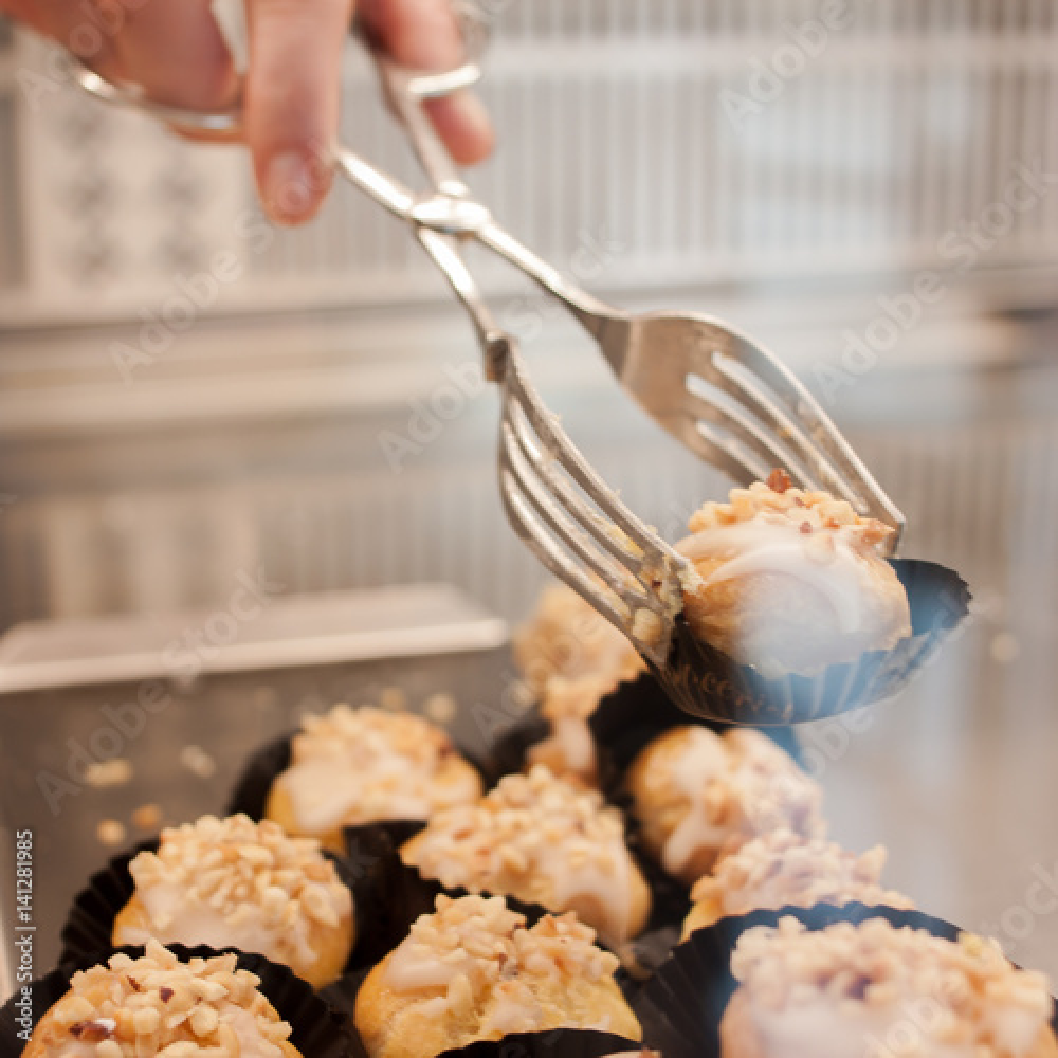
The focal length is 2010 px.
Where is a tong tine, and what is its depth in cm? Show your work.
Position in the image: (587, 477)
Opposite edges: (506, 373), (657, 566)
Size in pixels = √((657 - 506)² + (566 - 373)²) = 245 px
True size ≈ 4.4 cm
Distance from the camera = focal length · true size / size in pixels = 2010 · 4.4 / 245 = 36.1 cm
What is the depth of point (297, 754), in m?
0.501
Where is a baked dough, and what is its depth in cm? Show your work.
Position in the image: (540, 851)
Opposite edges: (430, 822), (646, 883)
Size in pixels = √((646 - 430)² + (883 - 822)²) = 224 px
True size ≈ 4.8 cm
Distance from the camera = focal length · true size / size in pixels = 2010 · 4.8 / 224 = 43.1 cm
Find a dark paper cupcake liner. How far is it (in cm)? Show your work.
Position in the image: (834, 682)
Opposite edges: (678, 703), (965, 614)
Size in pixels = √((965 - 678)² + (703 - 614)²) = 300 px
True size ≈ 5.3 cm
Distance from the camera = focal length · true size / size in pixels = 2010 · 5.3 / 300 = 35.5 cm
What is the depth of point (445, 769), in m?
0.499
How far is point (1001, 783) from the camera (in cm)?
44.8
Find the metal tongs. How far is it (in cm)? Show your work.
Position in the image: (640, 356)
Opposite edges: (87, 70), (894, 546)
Size in pixels = √((894 - 87)² + (546 - 70)²) = 937 px
True size ≈ 18.5 cm
Distance from the camera = focal length · true size / size in pixels = 2010 · 18.5 / 937 = 39.7 cm
